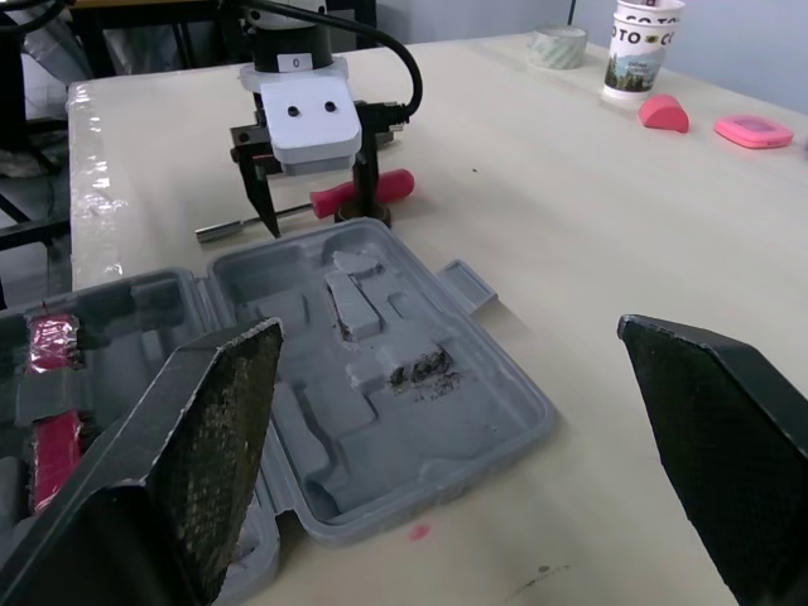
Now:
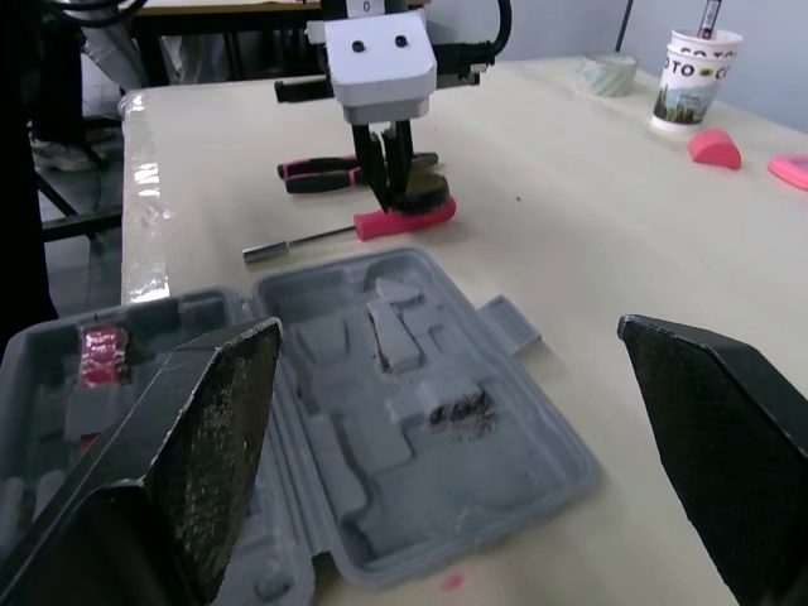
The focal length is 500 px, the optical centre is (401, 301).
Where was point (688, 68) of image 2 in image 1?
[635, 36]
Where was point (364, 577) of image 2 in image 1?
[327, 531]
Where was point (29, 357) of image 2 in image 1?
out of view
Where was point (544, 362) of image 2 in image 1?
[502, 320]
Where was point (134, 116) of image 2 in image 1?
[78, 108]
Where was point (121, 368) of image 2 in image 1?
[73, 353]
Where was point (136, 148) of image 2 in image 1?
[82, 140]
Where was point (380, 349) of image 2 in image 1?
[340, 318]
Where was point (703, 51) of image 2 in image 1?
[648, 17]
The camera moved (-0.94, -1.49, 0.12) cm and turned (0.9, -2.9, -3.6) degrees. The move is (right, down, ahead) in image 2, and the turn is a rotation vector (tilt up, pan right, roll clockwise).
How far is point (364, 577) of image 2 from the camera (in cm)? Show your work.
In image 1: (327, 531)
Lens distortion: small
Corrected for the turn = (327, 531) rotated by (-0.9, 2.9, 3.6) degrees = (338, 535)
Parallax in y = 535 - 577 = -42 px
Pixels from centre = 535 - 301 = 234 px
Depth = (focal length × move down - pixels from centre × move ahead) / parallax = (500 × (-1.49) - 234 × 0.12) / (-42) = (-745 - 28.08) / (-42) = -773.08 / (-42) = 18.4 cm
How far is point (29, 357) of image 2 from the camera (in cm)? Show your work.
In image 1: out of view, so can't triangulate
Estimated depth ≈ 27.0 cm
